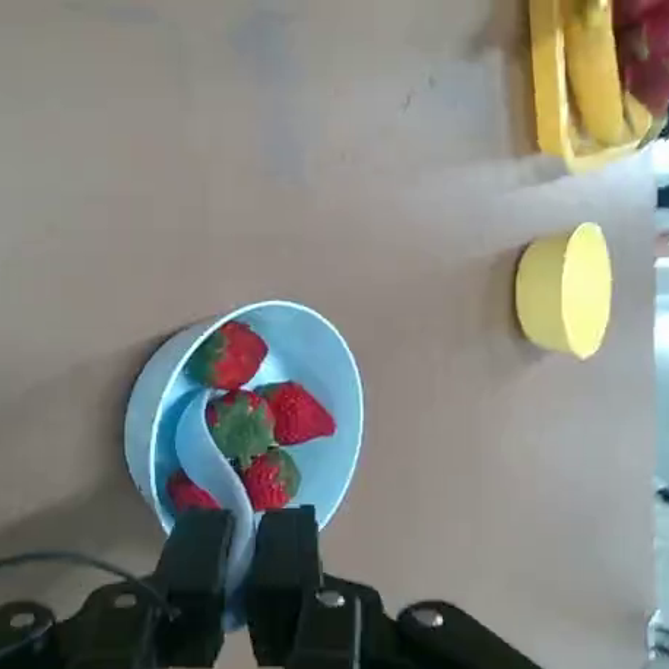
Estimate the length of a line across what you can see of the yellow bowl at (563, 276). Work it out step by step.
Physical span ~ 9.7 cm
Opposite edges: (563, 235), (563, 351)
Apparent span = 351 - 235 = 116 px
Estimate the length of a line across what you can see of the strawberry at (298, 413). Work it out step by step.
Physical span ~ 3.0 cm
Opposite edges: (286, 383), (309, 440)
Apparent span = sqrt((309 - 286)**2 + (440 - 383)**2) = 61 px
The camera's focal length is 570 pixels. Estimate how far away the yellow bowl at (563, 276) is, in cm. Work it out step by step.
Distance from the camera = focal length * physical span / apparent span = 570 * 9.7 / 116 = 47.7 cm
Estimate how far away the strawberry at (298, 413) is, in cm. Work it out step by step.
Distance from the camera = focal length * physical span / apparent span = 570 * 3.0 / 61 = 28.0 cm
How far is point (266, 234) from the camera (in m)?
0.30
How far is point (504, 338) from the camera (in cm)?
49.3
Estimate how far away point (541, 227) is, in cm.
53.0
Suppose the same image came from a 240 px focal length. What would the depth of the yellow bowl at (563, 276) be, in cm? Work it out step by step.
Distance from the camera = focal length * physical span / apparent span = 240 * 9.7 / 116 = 20.1 cm
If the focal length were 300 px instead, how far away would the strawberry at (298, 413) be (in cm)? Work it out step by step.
Distance from the camera = focal length * physical span / apparent span = 300 * 3.0 / 61 = 14.8 cm
